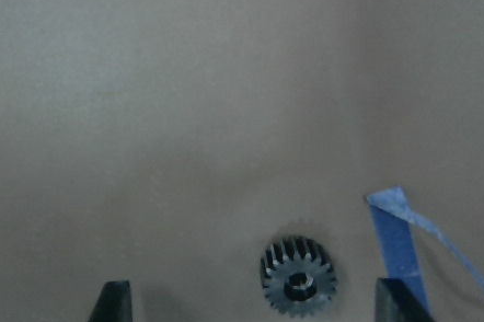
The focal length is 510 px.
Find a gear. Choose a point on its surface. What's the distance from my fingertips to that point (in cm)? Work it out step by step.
Where the fingertips would meet: at (251, 300), depth ≈ 16.0 cm
Gear: at (298, 277), depth ≈ 15.1 cm
Ahead = object depth - fingertip depth = 15.1 - 16.0 = -0.9 cm
Right of the fingertips ≈ 1.3 cm
Down from the fingertips ≈ -1.0 cm
Total distance = √(ahead² + right² + down²) = √((-0.9)² + 1.3² + (-1.0)²) = 1.9 cm
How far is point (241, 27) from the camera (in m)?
0.140
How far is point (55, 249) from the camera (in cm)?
15.7
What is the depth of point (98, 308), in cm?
13.3
